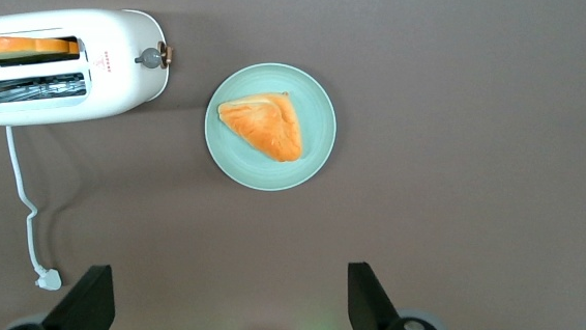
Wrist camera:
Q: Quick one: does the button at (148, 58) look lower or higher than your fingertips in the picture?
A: In the picture, the button at (148, 58) appears higher than the fingertips.
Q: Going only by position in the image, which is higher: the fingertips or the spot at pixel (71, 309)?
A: The fingertips are higher in the image.
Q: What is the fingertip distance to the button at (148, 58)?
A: Around 36.2 centimetres, I'd say.
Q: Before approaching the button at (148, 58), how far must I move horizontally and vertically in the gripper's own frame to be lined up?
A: It's 12.3 centimetres left and 8.8 centimetres up.
